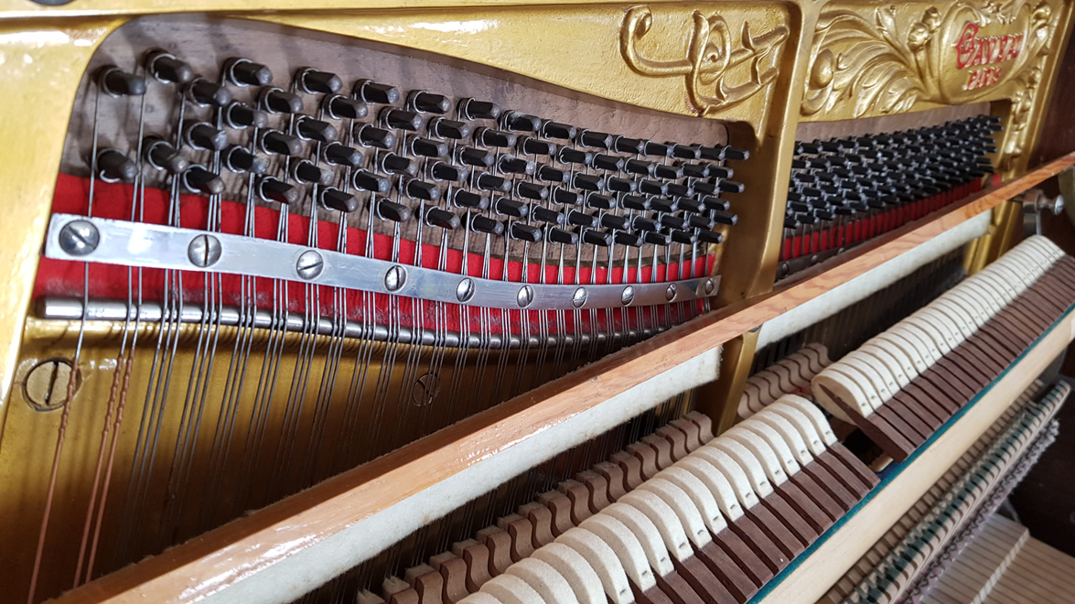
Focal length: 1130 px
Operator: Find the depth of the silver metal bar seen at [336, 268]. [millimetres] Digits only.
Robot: 579
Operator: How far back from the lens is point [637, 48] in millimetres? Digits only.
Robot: 672
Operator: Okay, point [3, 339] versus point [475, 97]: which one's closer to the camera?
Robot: point [3, 339]
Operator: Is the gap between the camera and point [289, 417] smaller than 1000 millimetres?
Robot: Yes.
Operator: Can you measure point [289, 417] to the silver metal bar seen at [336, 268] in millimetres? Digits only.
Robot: 91
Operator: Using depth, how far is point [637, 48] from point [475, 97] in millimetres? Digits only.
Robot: 108
